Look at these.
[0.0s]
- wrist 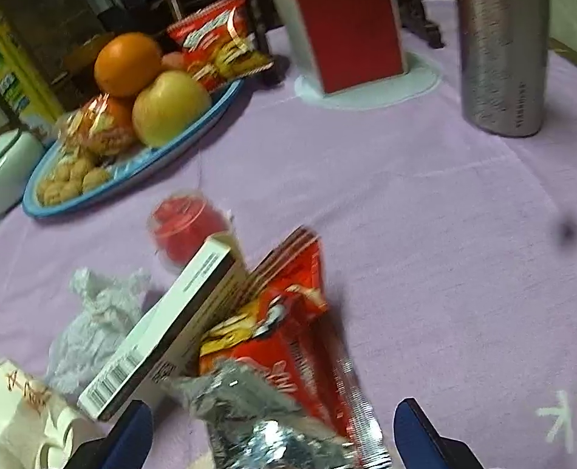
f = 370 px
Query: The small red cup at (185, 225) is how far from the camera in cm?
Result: 22.2 cm.
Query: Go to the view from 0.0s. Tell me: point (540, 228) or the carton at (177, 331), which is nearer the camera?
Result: The carton at (177, 331).
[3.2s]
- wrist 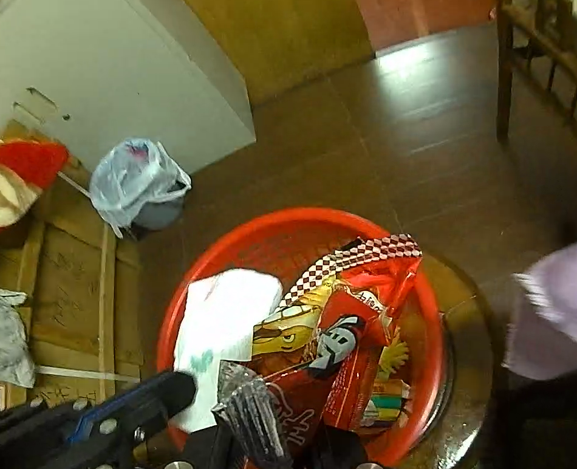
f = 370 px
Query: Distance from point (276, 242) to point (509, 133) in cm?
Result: 88.0 cm.
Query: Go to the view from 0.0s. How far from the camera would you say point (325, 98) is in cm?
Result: 34.9 cm.
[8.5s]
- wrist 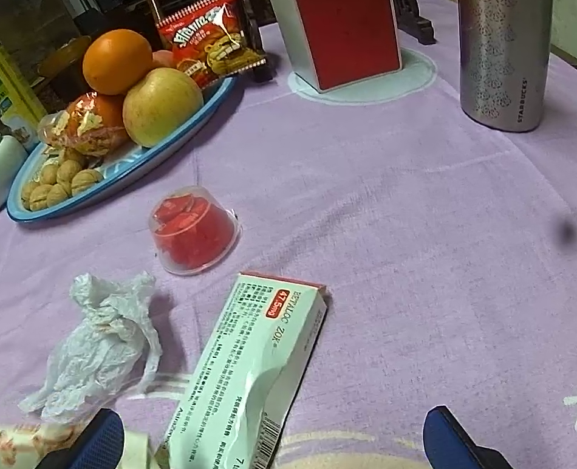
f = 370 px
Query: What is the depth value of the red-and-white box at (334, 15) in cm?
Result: 29.3 cm.
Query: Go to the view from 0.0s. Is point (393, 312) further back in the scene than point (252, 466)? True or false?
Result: True.
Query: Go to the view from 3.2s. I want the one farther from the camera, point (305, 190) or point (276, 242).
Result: Point (305, 190).
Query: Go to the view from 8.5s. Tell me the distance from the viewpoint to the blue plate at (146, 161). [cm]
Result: 29.9 cm.
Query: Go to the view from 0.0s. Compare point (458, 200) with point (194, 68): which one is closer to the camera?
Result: Point (458, 200).
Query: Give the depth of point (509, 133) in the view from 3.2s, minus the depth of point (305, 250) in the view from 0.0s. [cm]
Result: 69.2 cm.
